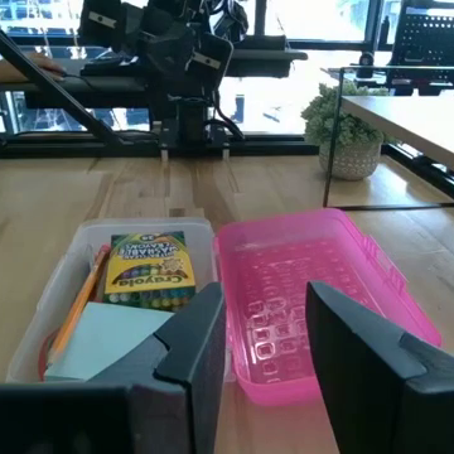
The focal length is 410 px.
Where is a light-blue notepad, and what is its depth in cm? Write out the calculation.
Pixel: (114, 328)
Edge pixels: (44, 378), (135, 307)
Apparent size = √((135 − 44)² + (378 − 307)²) = 115 px
Actual size ≈ 7.7 cm
Depth = focal length × actual size ÷ apparent size = 410 × 7.7 ÷ 115 = 27.5 cm
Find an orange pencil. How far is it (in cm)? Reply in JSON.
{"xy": [66, 332], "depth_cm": 28.5}
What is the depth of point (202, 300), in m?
0.092
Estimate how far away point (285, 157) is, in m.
0.743
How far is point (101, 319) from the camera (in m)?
0.299
